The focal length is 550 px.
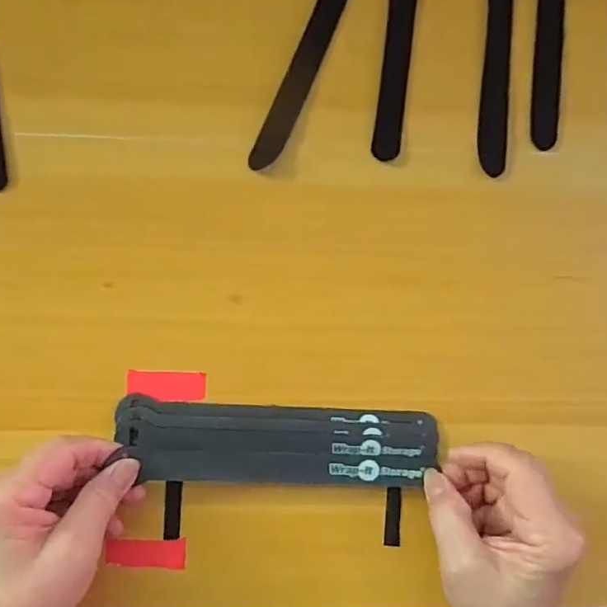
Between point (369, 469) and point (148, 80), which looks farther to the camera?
point (148, 80)

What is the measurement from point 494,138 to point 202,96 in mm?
191

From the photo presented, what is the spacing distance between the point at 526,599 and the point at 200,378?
0.709 feet

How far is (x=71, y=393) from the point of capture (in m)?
0.326

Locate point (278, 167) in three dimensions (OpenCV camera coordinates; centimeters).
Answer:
(-1.7, -8.5, 35.7)

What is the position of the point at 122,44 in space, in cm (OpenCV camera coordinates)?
(-11.8, -16.4, 36.3)

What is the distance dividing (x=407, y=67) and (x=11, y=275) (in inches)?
11.25

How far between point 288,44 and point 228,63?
4.0cm

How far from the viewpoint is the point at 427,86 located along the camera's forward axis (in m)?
0.377

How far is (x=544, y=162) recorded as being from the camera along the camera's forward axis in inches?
14.91

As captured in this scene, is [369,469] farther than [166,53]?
No

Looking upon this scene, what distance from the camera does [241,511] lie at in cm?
33.7

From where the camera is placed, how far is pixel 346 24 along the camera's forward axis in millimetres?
375

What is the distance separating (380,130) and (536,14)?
13.2 cm

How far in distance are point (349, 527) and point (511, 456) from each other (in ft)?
0.376

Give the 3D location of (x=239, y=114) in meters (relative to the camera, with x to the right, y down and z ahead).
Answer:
(-0.042, -0.119, 0.362)

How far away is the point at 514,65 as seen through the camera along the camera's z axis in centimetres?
38.4

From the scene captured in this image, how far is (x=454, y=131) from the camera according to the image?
37.4 centimetres

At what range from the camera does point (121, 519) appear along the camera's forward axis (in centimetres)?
31.2

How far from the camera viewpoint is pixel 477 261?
1.188 ft

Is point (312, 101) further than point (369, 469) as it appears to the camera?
Yes
